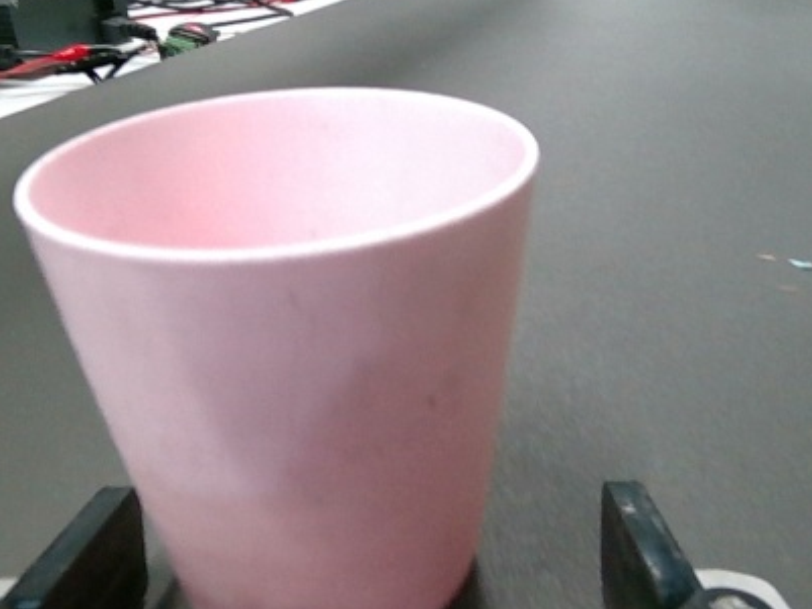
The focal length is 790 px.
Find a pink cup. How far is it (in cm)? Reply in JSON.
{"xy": [288, 365], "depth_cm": 9.4}
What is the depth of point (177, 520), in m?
0.119
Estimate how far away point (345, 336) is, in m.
0.093
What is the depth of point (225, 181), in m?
0.148
